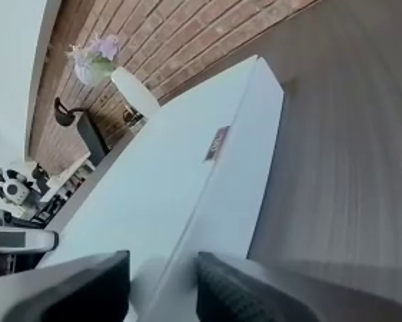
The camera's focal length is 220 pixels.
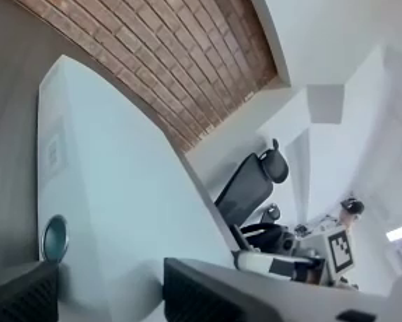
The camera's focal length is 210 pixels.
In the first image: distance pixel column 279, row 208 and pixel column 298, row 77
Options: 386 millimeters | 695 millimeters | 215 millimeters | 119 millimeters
215 millimeters

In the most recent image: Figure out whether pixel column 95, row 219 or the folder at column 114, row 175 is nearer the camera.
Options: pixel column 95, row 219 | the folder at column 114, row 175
pixel column 95, row 219

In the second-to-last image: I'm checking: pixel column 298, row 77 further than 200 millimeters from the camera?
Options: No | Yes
Yes

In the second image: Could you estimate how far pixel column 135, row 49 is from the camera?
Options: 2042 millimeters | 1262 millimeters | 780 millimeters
780 millimeters

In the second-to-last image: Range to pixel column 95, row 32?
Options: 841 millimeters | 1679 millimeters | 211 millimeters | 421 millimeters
841 millimeters

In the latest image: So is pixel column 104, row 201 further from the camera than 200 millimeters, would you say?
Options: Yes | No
No

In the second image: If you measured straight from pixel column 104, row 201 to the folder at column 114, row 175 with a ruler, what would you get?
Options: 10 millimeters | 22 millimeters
22 millimeters

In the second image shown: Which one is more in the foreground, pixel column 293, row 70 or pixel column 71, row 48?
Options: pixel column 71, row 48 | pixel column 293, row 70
pixel column 71, row 48

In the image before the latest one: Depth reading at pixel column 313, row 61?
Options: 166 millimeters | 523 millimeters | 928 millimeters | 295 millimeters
295 millimeters

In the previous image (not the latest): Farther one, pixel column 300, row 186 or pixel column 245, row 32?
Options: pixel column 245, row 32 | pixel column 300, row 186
pixel column 245, row 32

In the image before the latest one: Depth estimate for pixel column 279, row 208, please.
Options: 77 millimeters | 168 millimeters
168 millimeters

